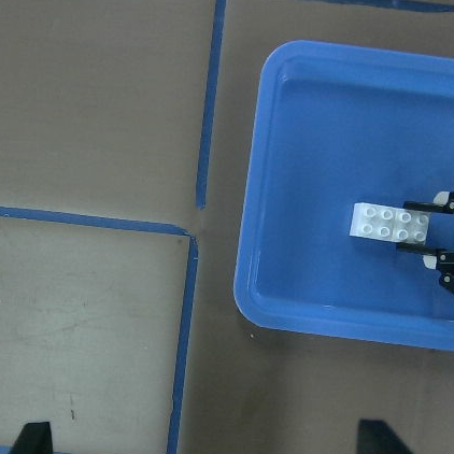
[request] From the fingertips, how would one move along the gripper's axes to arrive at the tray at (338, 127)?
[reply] Right by 0.153 meters, up by 0.139 meters, forward by 0.339 meters
